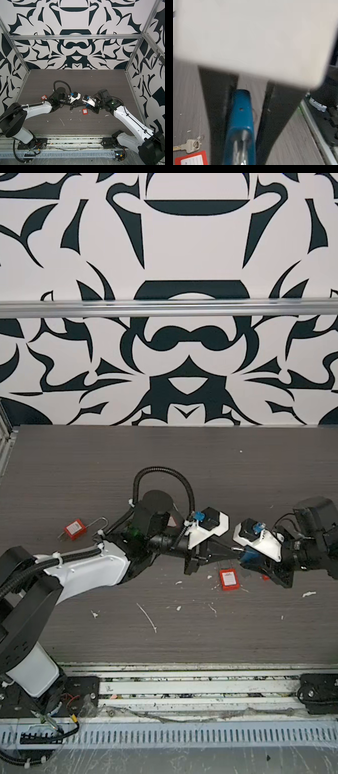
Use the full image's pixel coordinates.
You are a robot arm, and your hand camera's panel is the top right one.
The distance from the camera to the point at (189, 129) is 33.6cm.
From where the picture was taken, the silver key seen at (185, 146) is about 30.8cm away.
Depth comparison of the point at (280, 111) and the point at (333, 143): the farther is the point at (333, 143).
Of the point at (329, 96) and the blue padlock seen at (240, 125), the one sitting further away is the point at (329, 96).
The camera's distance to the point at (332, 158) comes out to 33.6cm.
